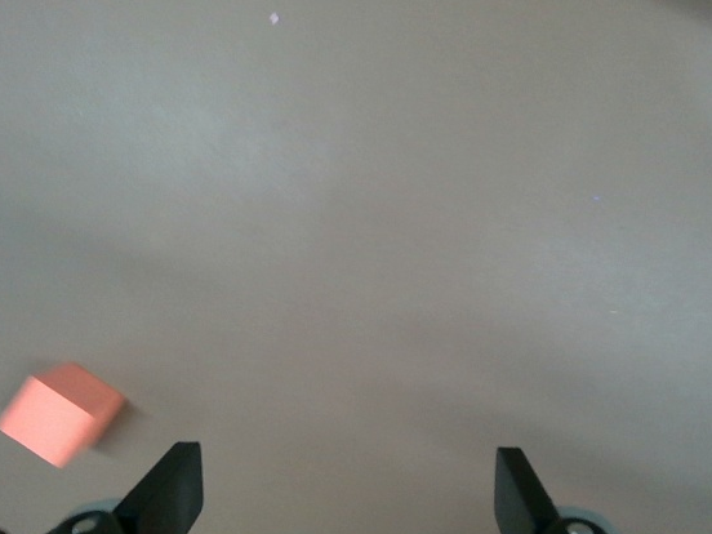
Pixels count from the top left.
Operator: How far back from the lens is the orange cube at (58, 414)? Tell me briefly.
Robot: Relative to the camera, the orange cube at (58, 414) sits at a depth of 45.8 cm.
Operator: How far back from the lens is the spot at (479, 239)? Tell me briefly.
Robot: Relative to the camera, the spot at (479, 239) sits at a depth of 49.4 cm.
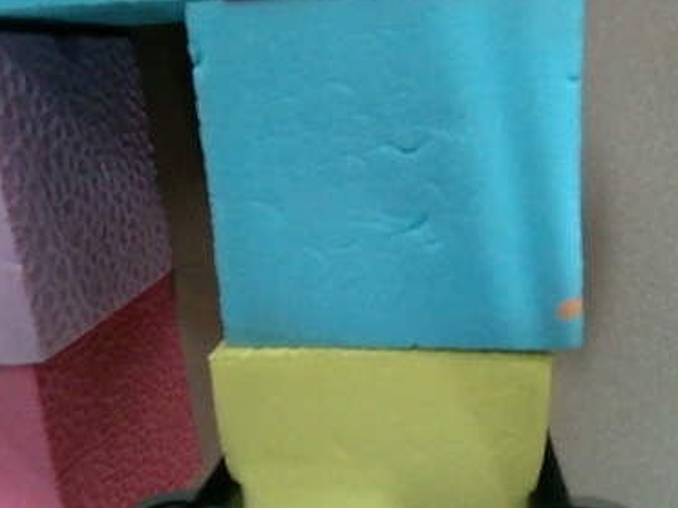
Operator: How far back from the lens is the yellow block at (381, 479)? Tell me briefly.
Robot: Relative to the camera, the yellow block at (381, 479) sits at a depth of 12.6 cm.
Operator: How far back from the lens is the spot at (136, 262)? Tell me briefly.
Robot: Relative to the camera, the spot at (136, 262) sits at a depth of 17.2 cm.
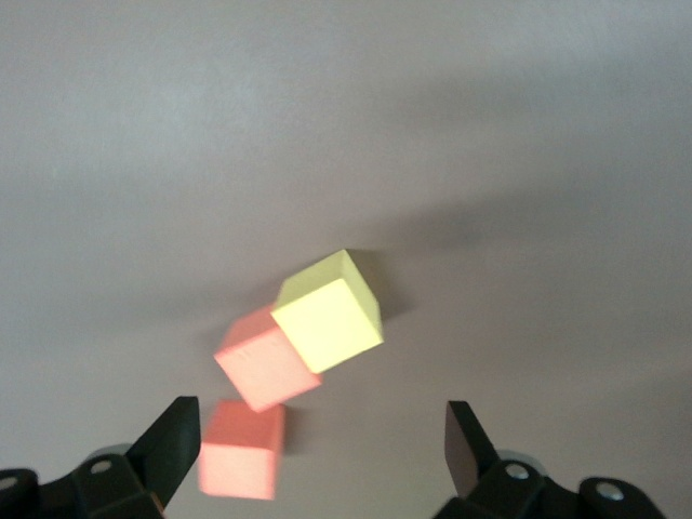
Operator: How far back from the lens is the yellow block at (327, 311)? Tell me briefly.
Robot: Relative to the camera, the yellow block at (327, 311) sits at a depth of 30.3 cm.
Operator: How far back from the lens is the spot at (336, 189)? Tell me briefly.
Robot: Relative to the camera, the spot at (336, 189) sits at a depth of 33.5 cm.
